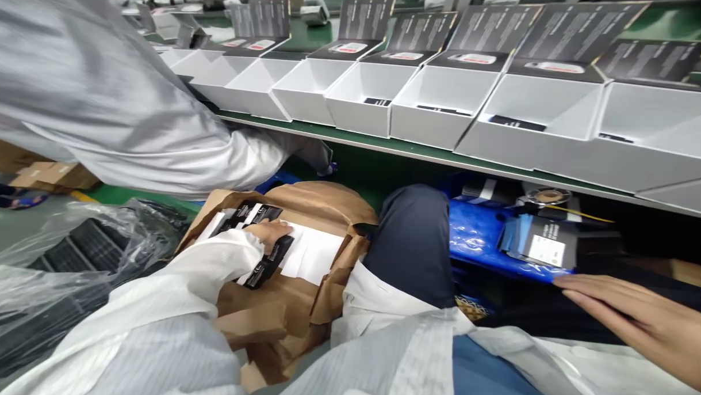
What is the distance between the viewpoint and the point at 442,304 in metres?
0.319

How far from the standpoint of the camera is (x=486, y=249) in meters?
0.400

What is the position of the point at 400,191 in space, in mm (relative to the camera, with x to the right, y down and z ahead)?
(105, -17, 370)

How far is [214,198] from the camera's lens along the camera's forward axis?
0.442m

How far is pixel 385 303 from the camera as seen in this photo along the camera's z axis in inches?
12.78

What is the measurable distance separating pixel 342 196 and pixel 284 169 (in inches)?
25.15

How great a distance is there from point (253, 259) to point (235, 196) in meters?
0.278

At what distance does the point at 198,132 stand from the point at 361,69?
15.14 inches

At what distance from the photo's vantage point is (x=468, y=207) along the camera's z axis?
0.447 meters

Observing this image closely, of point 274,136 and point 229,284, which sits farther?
point 274,136

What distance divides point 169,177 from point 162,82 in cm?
25.9

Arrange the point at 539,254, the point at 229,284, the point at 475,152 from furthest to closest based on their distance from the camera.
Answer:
1. the point at 229,284
2. the point at 539,254
3. the point at 475,152

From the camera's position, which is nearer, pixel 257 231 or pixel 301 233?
pixel 257 231

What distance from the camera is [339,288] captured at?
0.435 m

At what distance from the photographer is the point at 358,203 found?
55.9cm

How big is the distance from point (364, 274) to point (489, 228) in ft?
1.058

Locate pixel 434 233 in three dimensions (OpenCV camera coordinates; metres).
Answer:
(0.150, 0.084, 0.320)

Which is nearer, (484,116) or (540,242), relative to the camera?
(484,116)

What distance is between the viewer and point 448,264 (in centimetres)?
34.9

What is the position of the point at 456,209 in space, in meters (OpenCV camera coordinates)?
(0.269, 0.041, 0.449)

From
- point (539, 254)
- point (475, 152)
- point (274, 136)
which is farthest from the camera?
point (274, 136)

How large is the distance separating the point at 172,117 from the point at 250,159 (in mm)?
203

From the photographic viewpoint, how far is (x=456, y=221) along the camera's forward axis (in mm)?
438
